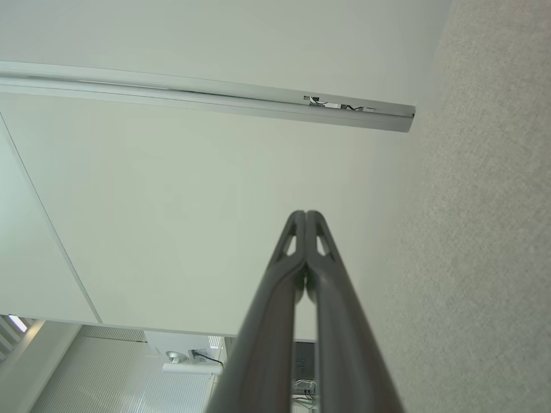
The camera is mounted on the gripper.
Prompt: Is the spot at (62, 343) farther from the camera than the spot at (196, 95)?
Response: Yes.

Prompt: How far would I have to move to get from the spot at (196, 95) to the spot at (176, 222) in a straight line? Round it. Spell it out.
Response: Forty centimetres.

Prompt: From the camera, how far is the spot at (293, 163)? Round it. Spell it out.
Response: Seventy-four centimetres.

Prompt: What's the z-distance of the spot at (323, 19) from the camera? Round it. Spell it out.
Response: Fifty-five centimetres.

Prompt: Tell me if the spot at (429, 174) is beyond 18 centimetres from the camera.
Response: Yes.

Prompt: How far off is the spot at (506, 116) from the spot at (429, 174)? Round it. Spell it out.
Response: Eleven centimetres.

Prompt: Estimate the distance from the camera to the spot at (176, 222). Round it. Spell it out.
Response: Ninety centimetres.

